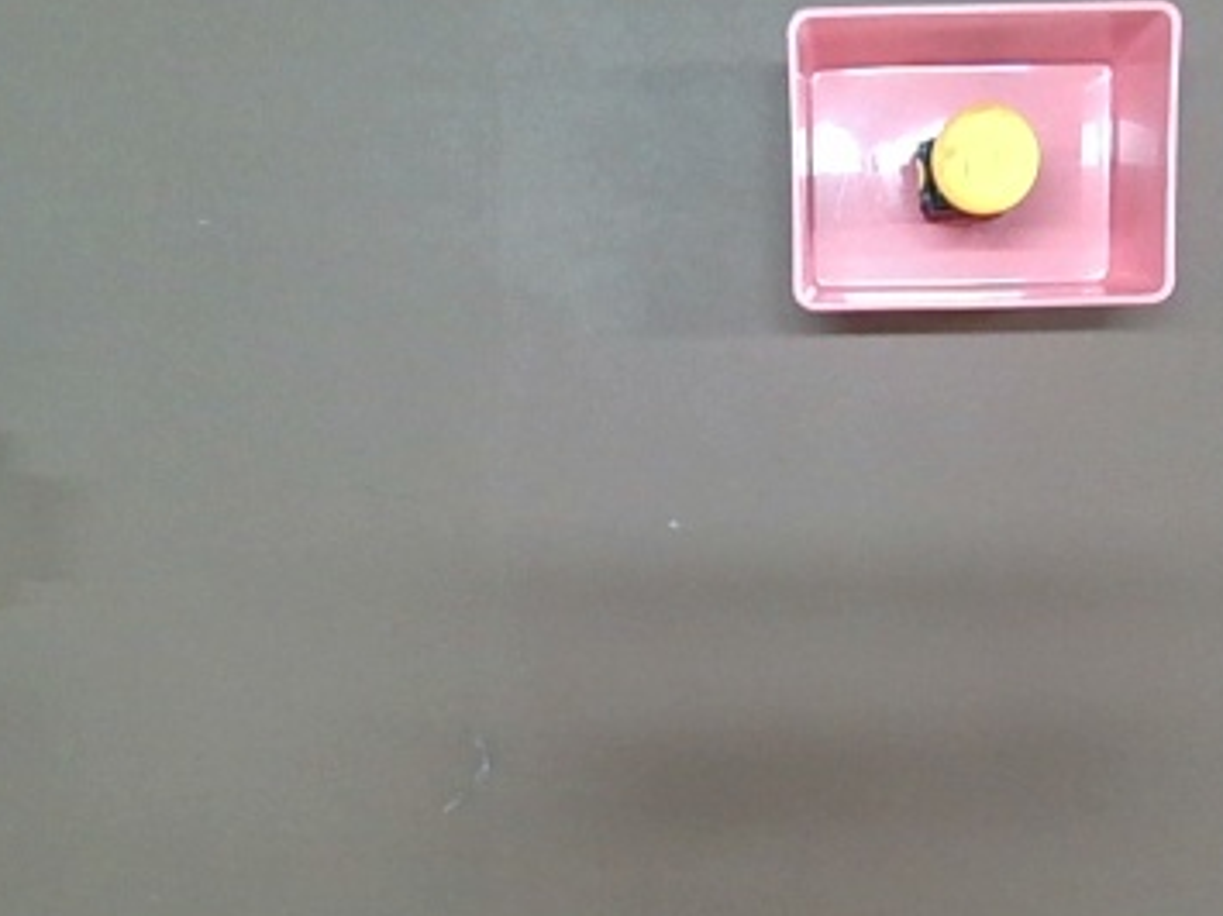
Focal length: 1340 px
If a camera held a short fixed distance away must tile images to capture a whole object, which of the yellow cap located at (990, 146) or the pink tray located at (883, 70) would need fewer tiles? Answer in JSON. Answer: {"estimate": "the yellow cap"}
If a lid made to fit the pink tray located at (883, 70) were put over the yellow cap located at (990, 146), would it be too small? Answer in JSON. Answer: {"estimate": "no"}
